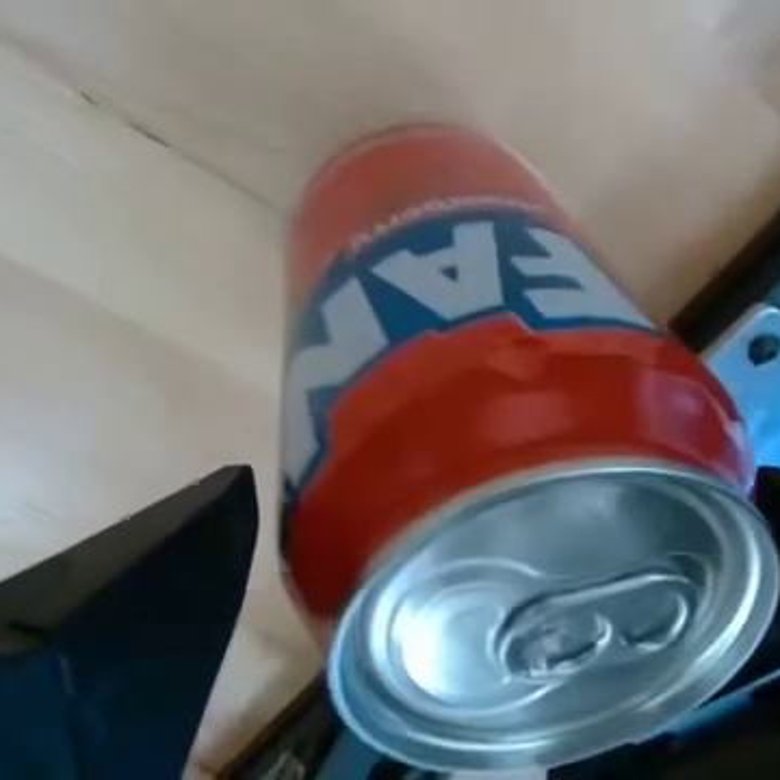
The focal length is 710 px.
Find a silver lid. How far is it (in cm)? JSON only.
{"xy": [560, 614], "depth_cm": 8.8}
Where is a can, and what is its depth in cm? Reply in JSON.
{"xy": [531, 562], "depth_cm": 8.4}
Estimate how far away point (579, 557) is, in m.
0.09
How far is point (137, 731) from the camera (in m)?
0.07
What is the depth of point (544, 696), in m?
0.10
